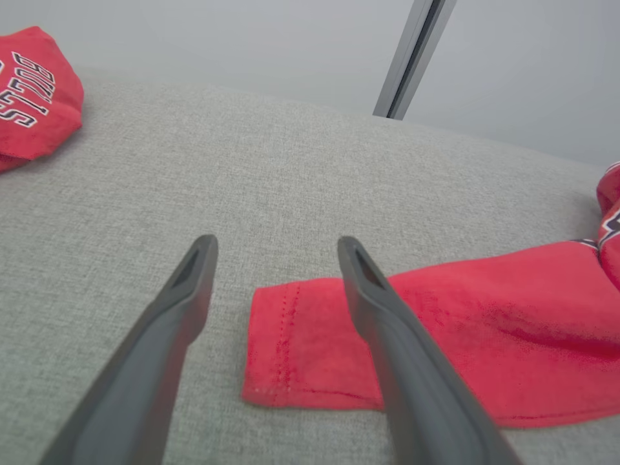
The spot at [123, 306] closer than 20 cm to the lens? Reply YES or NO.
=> YES
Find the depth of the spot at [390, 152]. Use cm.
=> 28.2 cm
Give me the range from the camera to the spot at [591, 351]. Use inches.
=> 5.7 in
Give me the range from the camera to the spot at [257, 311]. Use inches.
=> 4.9 in
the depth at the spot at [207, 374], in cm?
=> 12.2 cm
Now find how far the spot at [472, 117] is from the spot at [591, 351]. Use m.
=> 0.608 m
